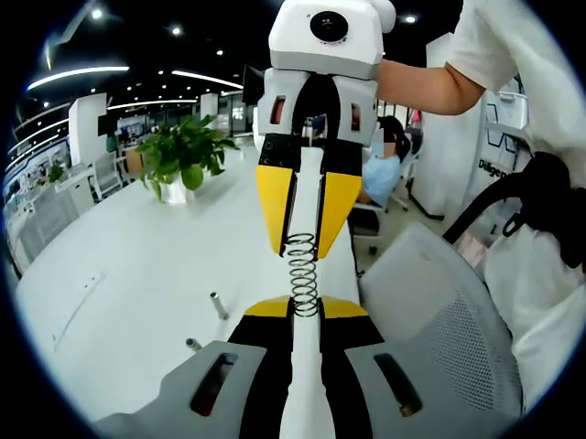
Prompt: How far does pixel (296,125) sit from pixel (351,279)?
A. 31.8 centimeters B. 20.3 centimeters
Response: A

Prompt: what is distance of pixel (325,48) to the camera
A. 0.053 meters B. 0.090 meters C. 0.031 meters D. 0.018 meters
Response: B

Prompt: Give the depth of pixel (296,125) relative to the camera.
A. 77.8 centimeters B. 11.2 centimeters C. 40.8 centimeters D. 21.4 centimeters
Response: B

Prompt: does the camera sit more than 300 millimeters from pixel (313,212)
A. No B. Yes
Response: B

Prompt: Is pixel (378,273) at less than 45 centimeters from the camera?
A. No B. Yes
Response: B

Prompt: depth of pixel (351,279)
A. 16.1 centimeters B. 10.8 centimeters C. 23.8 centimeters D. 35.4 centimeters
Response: D

